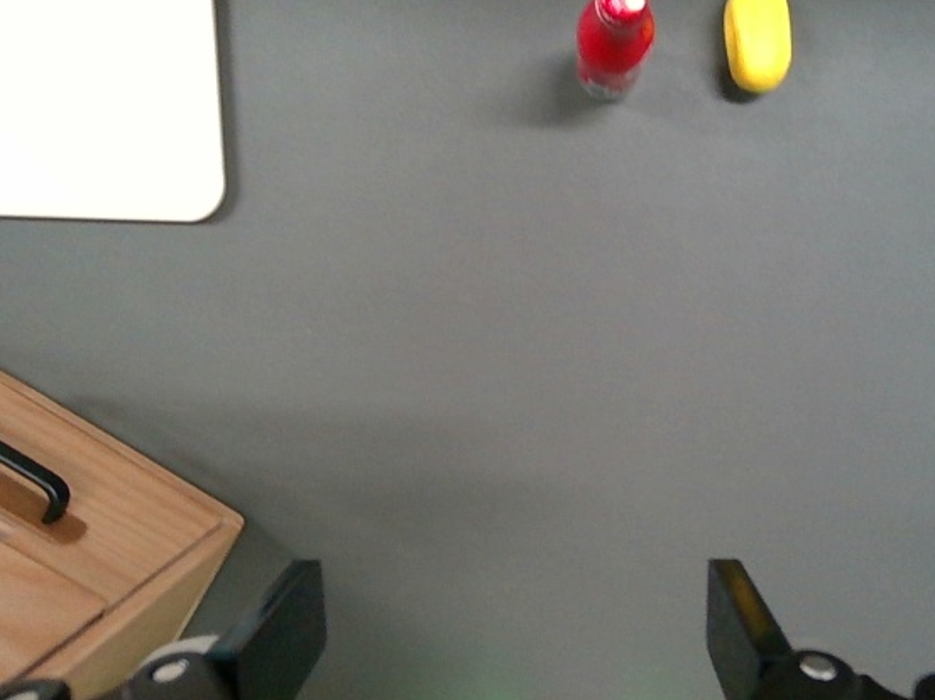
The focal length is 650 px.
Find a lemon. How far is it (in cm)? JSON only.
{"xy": [756, 27], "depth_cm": 49.1}
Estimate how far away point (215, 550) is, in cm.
57.1
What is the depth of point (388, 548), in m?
0.630
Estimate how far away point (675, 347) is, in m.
0.584
